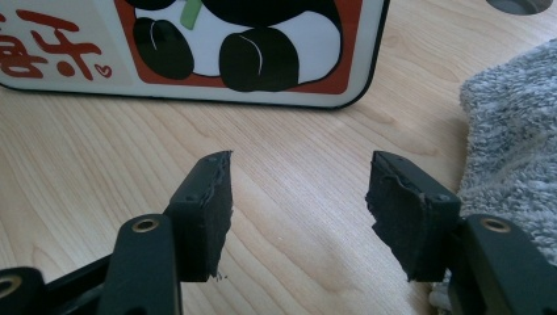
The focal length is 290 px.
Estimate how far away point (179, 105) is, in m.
0.213
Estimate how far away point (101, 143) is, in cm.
20.6
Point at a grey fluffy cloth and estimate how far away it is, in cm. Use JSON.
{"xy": [509, 93], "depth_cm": 13.6}
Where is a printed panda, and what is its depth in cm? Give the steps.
Position in the image: (260, 42)
Opposite edges: (137, 45), (340, 45)
Size in the image = 340 − 137 = 203 px
Physical size ≈ 12.9 cm
Distance = focal length × physical size ÷ size in the image = 290 × 12.9 ÷ 203 = 18.4 cm
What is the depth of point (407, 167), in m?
0.084
